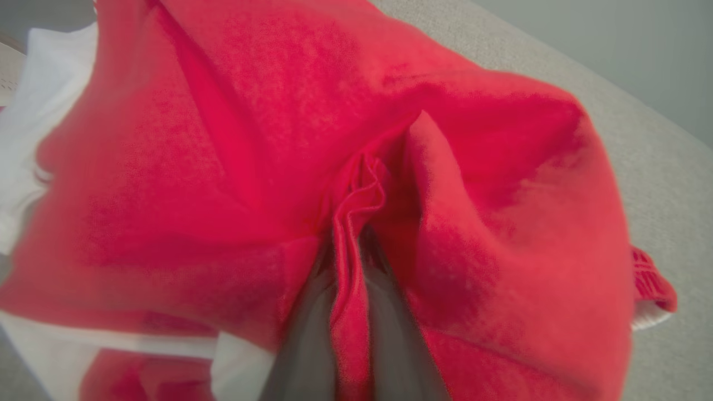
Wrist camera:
Input: What's the distance from my viewpoint to the point at [622, 137]? Measure in metres.
Output: 0.201
Input: Range to the point at [605, 88]? Measure in metres.
Output: 0.223
Input: need distance the point at [488, 47] to the point at [617, 102]
Measure in metres.
Output: 0.130
Input: How far is it from the point at [654, 223] over to the point at [498, 51]? Measure in metres.
Output: 0.161
Input: What distance is there between the point at [529, 57] and the point at [622, 137]? Measure in metres.
Output: 0.094
Input: Let me know whether the point at [529, 57] is farther from the camera than 0.3 m. Reply YES or NO.
Output: NO
Input: Please tell me the depth of the point at [498, 51] as seen from the camera. Measure in metres.
Output: 0.194
Input: is the point at [617, 102] nearer to camera compared to the point at [654, 223]
Reply YES or NO.
Output: NO
